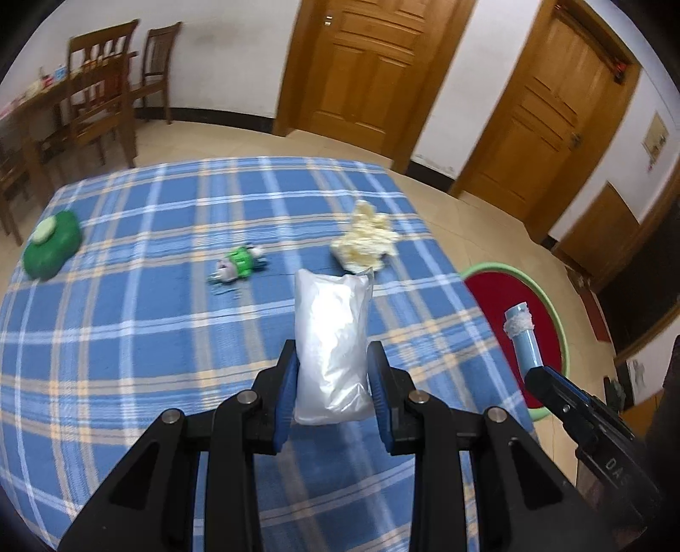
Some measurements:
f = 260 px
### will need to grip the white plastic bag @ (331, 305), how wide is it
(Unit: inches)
approximately 1.2 in

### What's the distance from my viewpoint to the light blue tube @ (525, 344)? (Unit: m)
approximately 0.139 m

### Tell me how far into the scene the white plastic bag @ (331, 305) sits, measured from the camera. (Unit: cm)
approximately 11.3 cm

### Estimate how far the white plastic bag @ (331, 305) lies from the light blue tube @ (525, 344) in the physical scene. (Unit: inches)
approximately 5.4 in

